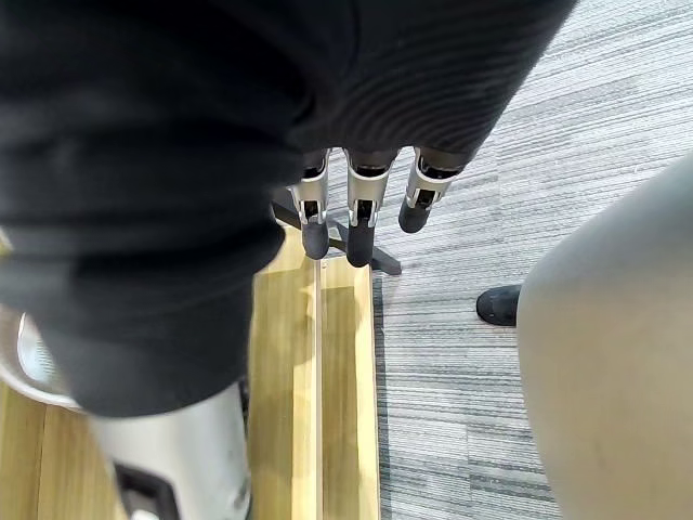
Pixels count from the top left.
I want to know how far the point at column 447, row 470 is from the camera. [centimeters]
53.0 centimeters.
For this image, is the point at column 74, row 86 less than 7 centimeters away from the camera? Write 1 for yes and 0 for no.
1
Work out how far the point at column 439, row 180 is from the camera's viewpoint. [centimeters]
11.9 centimeters.
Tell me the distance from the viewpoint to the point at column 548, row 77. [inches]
21.6 inches.
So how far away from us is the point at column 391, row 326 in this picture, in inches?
24.1 inches.
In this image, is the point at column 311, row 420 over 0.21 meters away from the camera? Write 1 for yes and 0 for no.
1
